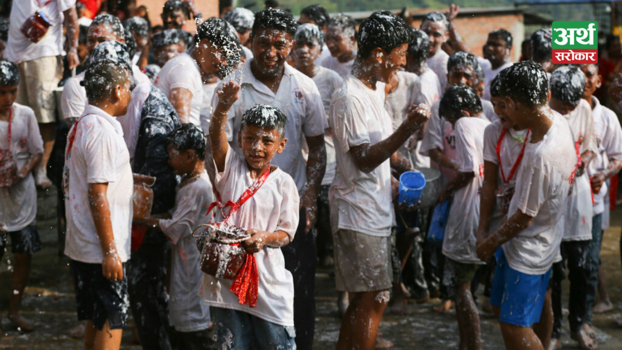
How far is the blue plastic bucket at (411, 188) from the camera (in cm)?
461.7
